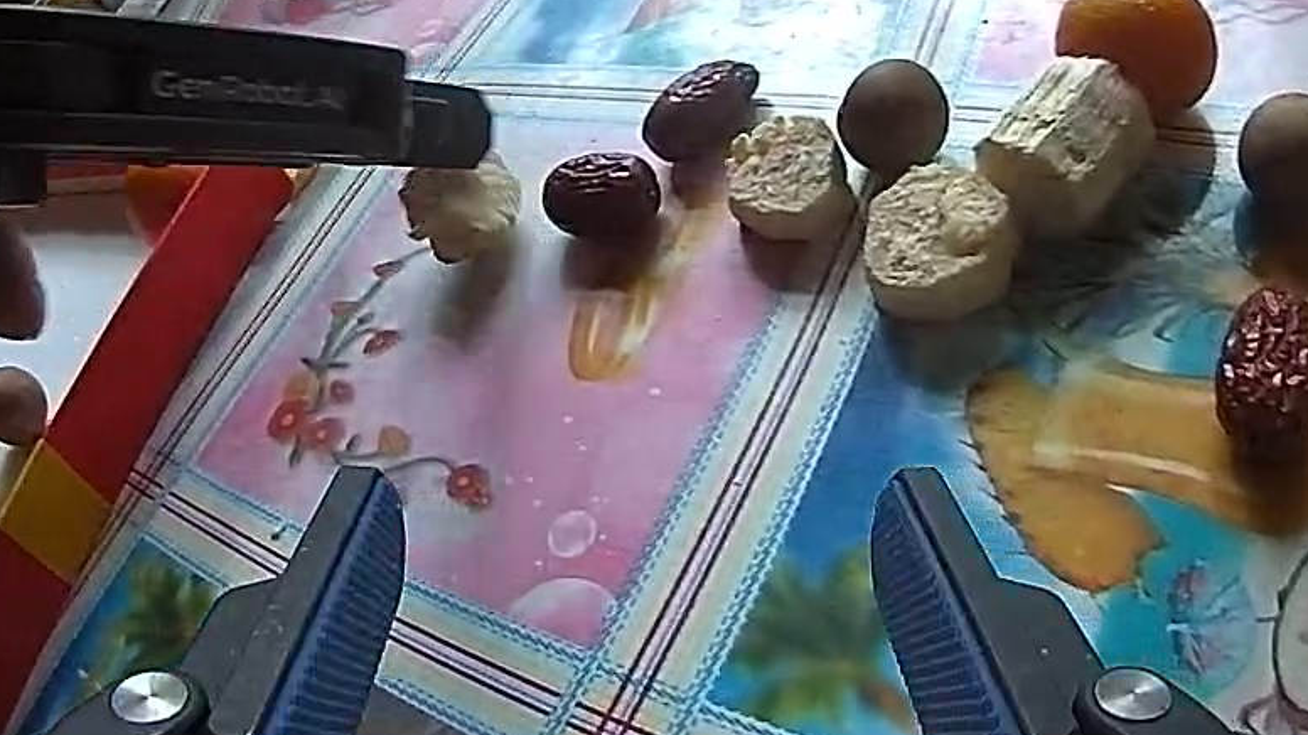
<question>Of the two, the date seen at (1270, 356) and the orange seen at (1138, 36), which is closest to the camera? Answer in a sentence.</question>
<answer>That's the date.</answer>
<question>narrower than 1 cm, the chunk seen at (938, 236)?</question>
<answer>No</answer>
